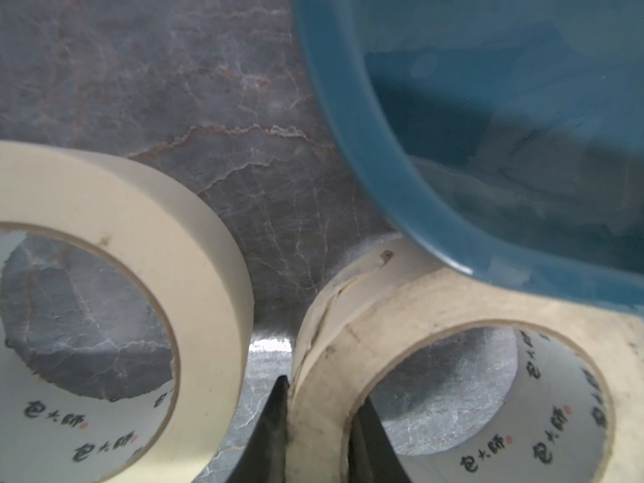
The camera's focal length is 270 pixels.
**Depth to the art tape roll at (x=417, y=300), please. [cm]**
6.5 cm

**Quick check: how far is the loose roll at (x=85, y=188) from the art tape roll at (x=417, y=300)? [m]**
0.087 m

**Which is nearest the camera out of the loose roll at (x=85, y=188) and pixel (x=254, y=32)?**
The loose roll at (x=85, y=188)

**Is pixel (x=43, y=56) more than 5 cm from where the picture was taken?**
Yes

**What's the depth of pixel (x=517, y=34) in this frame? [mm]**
108 mm

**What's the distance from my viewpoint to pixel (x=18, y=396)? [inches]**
4.0 in

